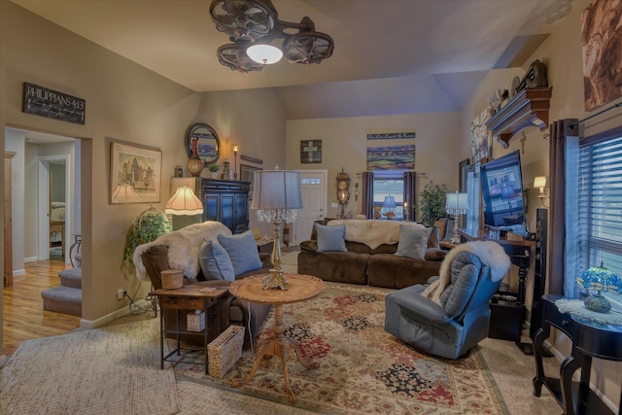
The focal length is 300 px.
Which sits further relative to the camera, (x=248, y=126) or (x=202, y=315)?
(x=248, y=126)

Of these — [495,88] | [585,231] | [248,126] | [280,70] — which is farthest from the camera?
[248,126]

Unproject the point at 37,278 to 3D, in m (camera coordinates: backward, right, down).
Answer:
(-4.84, -4.36, 1.13)

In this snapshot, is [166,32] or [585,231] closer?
[585,231]

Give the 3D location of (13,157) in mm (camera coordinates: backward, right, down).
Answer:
(-4883, -4785, -796)

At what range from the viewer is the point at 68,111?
284cm

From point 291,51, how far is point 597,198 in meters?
2.51

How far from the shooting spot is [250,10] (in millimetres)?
1808

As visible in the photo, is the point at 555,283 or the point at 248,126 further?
the point at 248,126

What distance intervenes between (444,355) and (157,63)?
13.5ft

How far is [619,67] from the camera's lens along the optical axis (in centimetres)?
182

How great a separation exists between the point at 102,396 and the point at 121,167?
7.49ft

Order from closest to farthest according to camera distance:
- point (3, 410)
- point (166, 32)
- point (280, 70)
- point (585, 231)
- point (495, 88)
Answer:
point (3, 410) → point (585, 231) → point (166, 32) → point (280, 70) → point (495, 88)

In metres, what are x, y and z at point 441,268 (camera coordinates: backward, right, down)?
(-2.71, 1.16, 0.54)

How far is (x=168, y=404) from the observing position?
77.9 inches

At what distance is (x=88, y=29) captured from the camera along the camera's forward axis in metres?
2.76

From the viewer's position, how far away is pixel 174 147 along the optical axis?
13.7 ft

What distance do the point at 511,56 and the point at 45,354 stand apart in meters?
5.17

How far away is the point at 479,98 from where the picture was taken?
548cm

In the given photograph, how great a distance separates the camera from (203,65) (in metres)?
3.42

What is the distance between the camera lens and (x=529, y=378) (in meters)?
2.34

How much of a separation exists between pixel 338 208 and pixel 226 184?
4.01 m

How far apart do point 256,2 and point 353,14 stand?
100 centimetres
